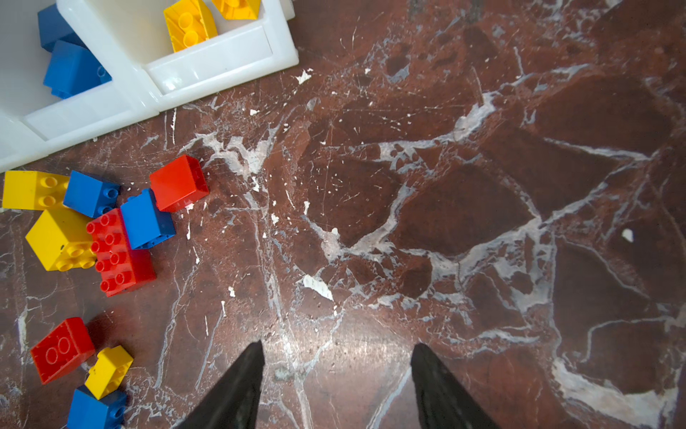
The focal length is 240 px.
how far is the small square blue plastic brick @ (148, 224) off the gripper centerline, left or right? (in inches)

left 6.1

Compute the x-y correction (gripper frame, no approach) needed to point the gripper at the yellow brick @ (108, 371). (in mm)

left 190, down 114

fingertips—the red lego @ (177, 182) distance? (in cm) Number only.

18.3

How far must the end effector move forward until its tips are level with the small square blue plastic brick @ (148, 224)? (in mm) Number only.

118

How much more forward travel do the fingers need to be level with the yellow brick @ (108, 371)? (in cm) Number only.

6.6

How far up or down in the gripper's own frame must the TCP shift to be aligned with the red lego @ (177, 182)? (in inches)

up 0.8

